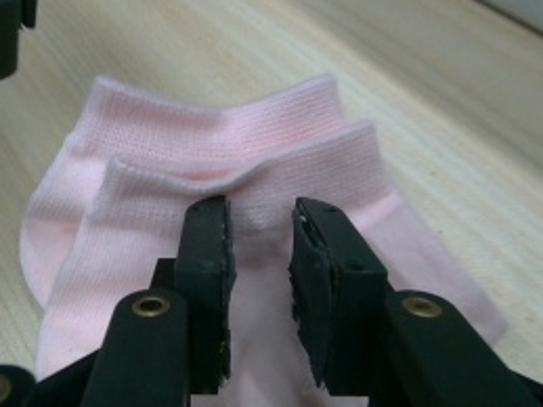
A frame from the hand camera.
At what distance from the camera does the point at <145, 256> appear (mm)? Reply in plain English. 100 mm.
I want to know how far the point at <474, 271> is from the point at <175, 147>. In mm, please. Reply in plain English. About 85 mm, straight-line.
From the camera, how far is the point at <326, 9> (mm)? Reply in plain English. Approximately 168 mm.
